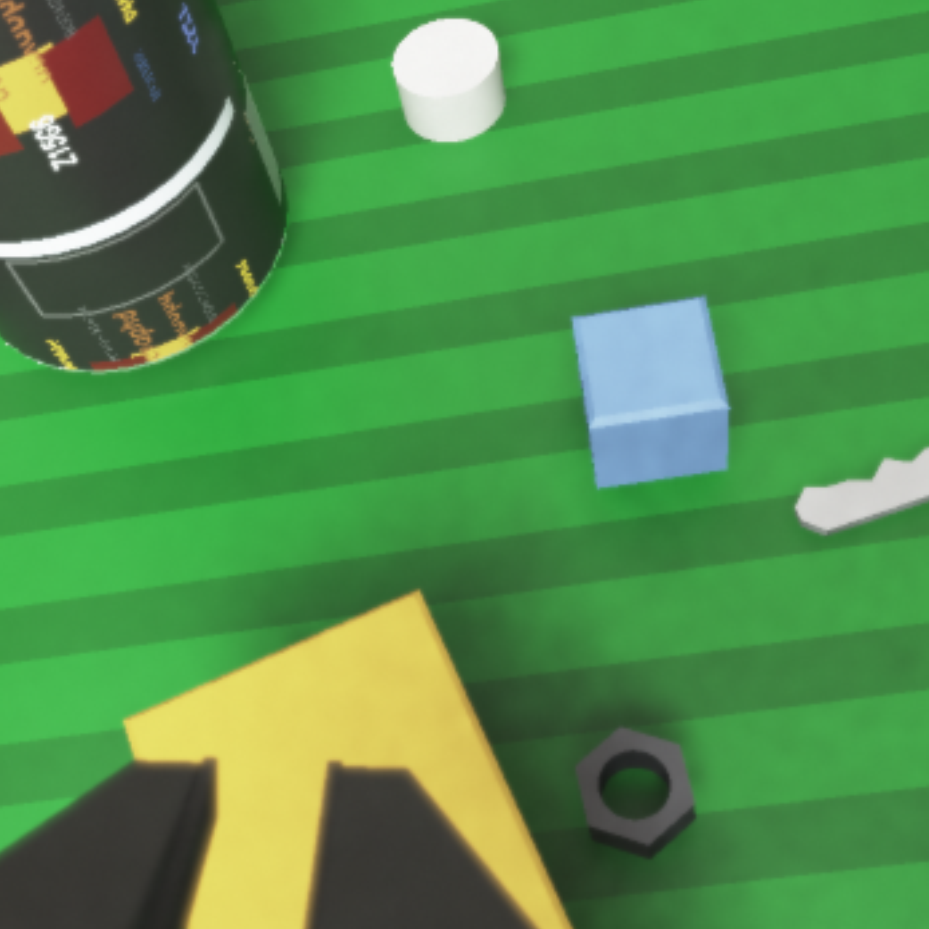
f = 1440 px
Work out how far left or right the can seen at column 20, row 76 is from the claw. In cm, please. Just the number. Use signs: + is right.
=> -4.9
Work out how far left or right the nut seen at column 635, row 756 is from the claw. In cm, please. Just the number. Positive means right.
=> 4.4
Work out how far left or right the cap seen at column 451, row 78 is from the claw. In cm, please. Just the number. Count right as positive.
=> 1.6
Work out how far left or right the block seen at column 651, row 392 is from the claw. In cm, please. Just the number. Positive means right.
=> 4.7
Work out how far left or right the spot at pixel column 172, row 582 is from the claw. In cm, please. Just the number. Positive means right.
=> -3.4
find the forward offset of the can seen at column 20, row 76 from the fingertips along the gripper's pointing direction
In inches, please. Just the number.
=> 4.9
